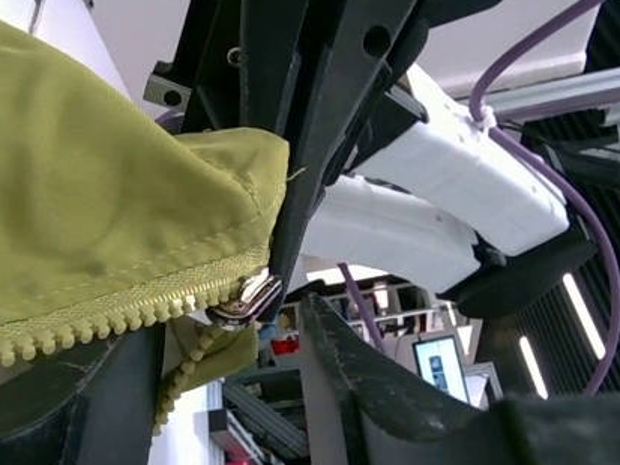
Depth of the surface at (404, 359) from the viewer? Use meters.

3.135 meters

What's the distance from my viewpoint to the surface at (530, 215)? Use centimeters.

42.3 centimeters

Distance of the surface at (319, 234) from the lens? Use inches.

16.3 inches

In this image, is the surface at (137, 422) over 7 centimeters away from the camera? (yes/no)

Yes

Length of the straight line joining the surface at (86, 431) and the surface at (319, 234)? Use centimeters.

33.5 centimeters

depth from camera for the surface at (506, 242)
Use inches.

17.5 inches

